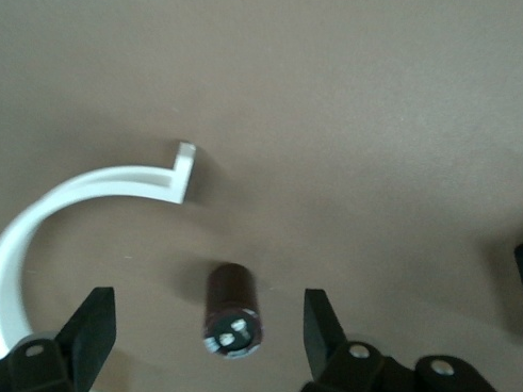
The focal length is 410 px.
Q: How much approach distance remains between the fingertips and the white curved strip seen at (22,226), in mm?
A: 49 millimetres forward.
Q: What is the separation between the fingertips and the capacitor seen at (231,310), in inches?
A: Estimated at 1.5 inches.
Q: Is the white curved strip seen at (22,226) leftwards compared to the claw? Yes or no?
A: Yes
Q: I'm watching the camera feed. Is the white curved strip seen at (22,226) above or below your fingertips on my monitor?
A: In the shot, the white curved strip seen at (22,226) is above the fingertips.
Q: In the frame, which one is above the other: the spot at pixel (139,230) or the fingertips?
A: In the frame, the spot at pixel (139,230) is above the fingertips.
